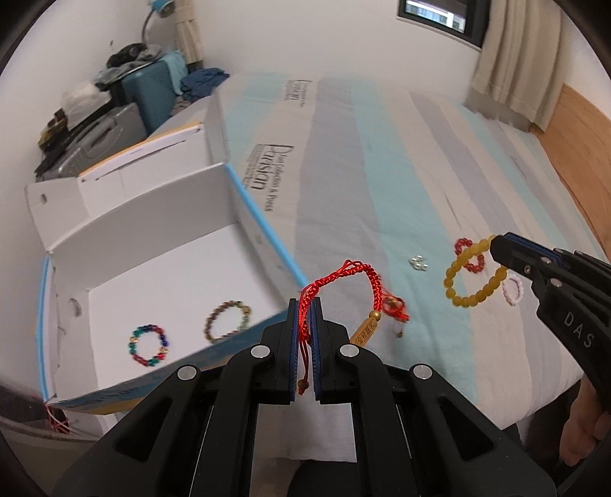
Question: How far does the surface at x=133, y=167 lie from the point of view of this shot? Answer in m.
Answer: Around 0.405 m.

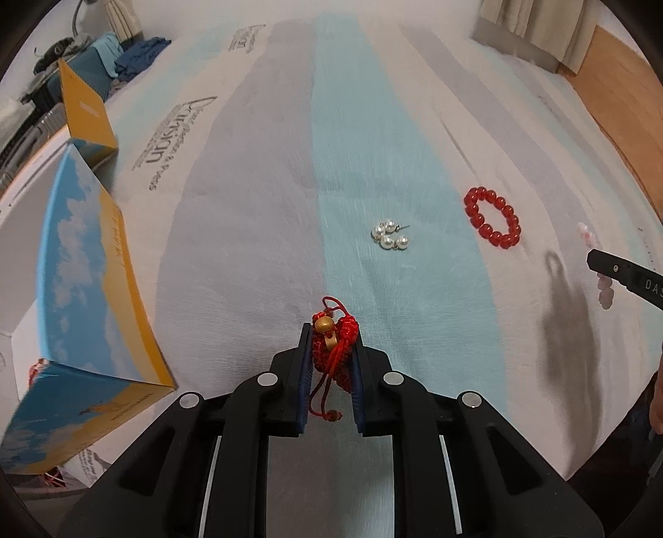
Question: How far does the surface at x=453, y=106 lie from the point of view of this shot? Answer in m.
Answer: Around 0.357 m.

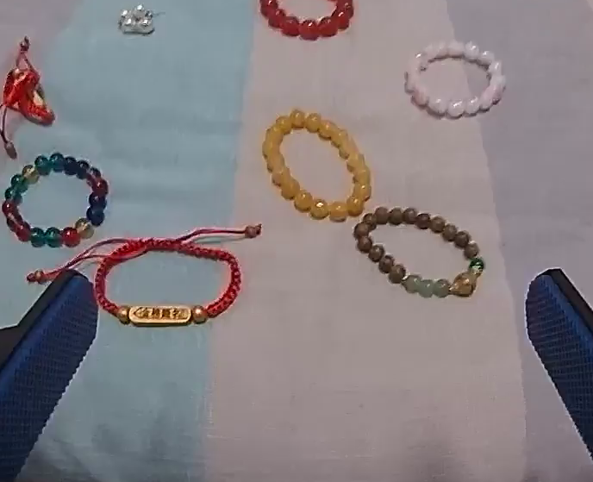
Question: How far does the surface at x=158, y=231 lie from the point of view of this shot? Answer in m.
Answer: Around 0.278 m.

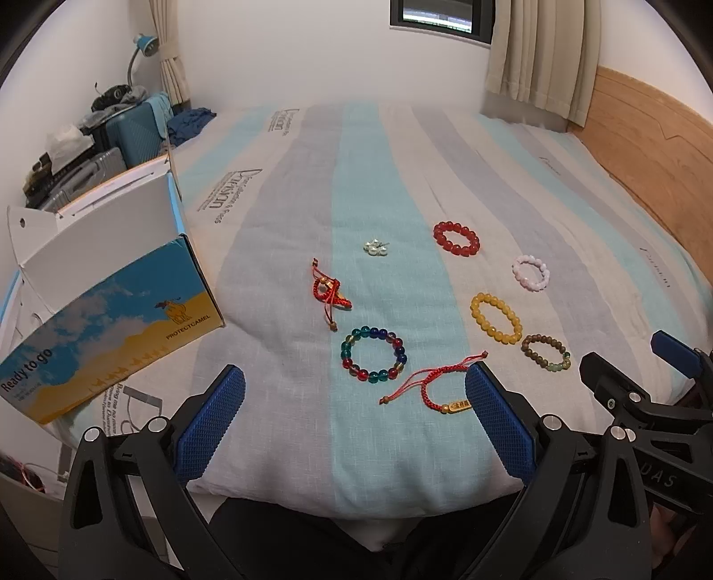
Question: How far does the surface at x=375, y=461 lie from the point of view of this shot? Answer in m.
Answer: Around 0.196 m.

